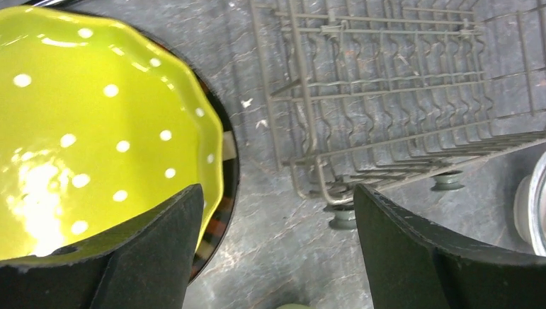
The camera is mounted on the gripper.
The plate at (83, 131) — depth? 210 mm
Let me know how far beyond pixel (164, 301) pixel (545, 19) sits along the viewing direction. 423 mm
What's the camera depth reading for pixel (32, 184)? 199 mm
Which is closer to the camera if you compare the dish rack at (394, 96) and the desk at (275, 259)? the desk
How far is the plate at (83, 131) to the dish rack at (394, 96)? 321 mm
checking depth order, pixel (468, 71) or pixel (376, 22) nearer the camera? pixel (376, 22)
